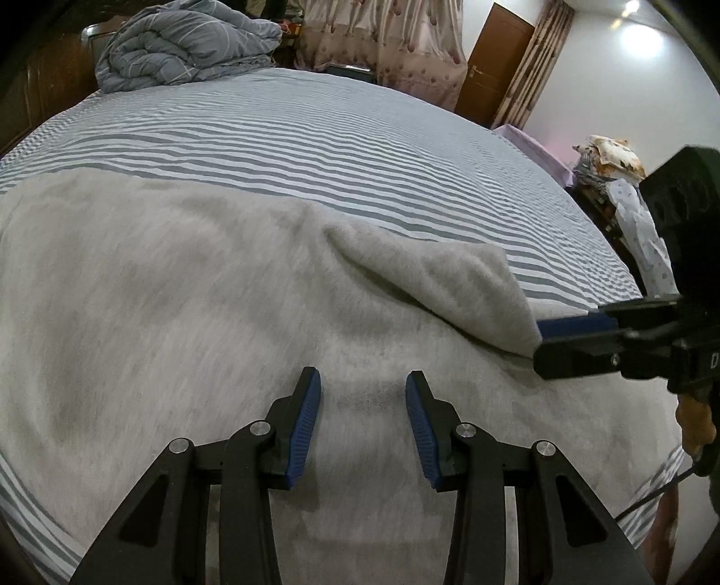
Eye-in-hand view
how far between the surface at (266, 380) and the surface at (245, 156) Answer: Approximately 23.0 cm.
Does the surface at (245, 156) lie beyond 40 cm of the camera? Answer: Nope.
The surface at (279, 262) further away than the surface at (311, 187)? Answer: Nope.
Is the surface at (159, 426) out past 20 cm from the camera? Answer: Nope.
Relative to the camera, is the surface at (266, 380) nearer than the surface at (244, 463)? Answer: Nope.
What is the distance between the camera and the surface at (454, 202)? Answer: Approximately 29.2 cm.
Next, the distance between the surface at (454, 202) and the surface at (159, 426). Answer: Approximately 32.9 cm.
